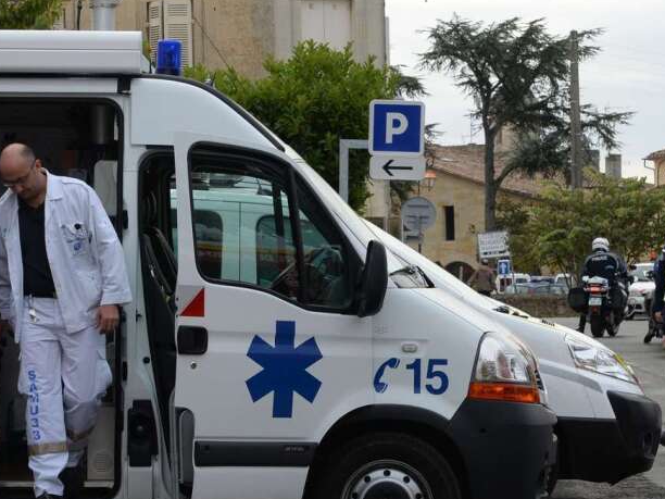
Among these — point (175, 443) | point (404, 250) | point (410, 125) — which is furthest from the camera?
point (410, 125)

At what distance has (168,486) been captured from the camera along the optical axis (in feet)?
29.0

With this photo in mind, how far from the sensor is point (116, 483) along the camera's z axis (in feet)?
29.3

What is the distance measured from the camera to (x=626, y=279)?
35.4 metres

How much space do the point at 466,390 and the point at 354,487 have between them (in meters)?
0.66

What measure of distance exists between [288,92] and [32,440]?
114 feet

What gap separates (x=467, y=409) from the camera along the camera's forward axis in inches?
350

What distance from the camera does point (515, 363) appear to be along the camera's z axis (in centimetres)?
904

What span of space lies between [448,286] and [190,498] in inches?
124

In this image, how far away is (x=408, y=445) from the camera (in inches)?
350

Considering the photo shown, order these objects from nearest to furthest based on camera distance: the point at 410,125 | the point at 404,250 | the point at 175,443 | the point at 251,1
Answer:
the point at 175,443 < the point at 404,250 < the point at 410,125 < the point at 251,1

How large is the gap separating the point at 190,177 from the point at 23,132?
6.71 ft

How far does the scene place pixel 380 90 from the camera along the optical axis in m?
43.9

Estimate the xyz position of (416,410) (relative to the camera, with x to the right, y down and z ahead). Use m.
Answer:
(0.37, 0.71, 8.84)

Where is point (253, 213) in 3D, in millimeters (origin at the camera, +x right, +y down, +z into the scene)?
(-353, -161, 8936)

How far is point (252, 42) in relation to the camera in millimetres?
48560

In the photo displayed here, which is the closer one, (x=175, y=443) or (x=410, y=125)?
(x=175, y=443)

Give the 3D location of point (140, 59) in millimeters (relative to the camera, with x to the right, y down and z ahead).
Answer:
(-862, -855, 8970)

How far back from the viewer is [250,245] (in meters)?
8.91

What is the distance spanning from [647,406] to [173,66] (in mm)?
3331

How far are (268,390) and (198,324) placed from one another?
1.40 feet
